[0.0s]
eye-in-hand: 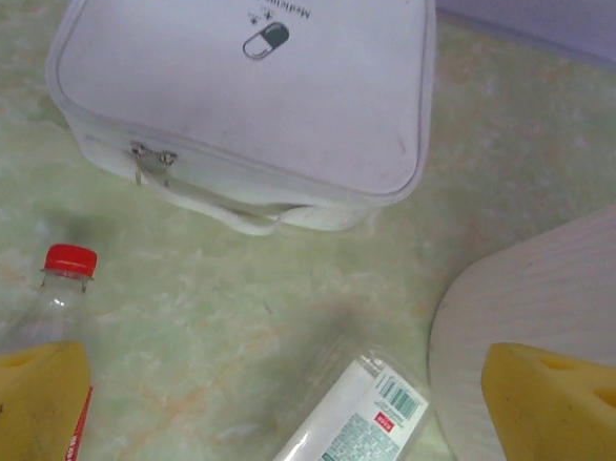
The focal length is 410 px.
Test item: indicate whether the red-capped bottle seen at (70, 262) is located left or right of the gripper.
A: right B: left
B: left
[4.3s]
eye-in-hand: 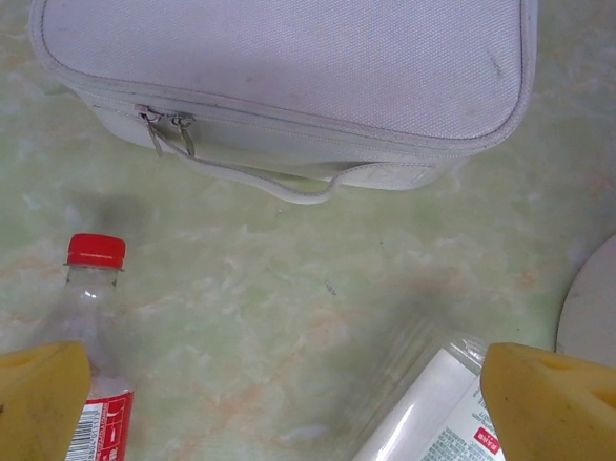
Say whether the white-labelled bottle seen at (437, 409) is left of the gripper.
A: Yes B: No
B: No
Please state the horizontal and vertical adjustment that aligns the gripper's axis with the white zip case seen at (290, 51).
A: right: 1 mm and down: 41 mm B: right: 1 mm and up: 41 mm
B: right: 1 mm and up: 41 mm
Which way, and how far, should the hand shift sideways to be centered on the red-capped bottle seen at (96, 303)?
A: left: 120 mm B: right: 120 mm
A: left: 120 mm
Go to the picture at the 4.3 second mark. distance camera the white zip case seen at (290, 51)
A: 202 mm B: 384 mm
A: 202 mm
